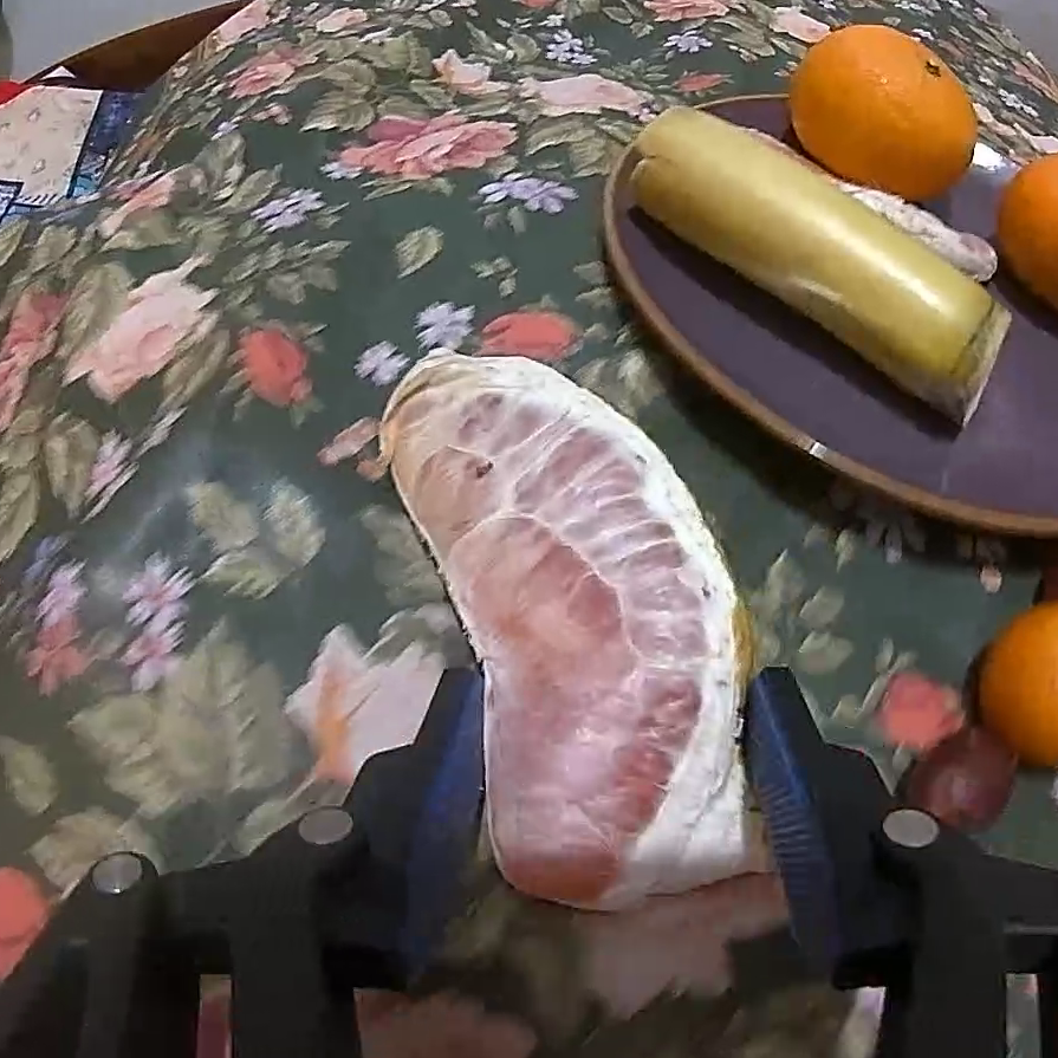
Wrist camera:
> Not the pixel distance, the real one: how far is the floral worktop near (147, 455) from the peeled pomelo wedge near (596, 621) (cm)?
10.4cm.
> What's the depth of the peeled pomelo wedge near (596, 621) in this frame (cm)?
11.7cm.
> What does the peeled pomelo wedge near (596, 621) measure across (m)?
0.047m.
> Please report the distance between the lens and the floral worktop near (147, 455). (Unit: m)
0.133m.
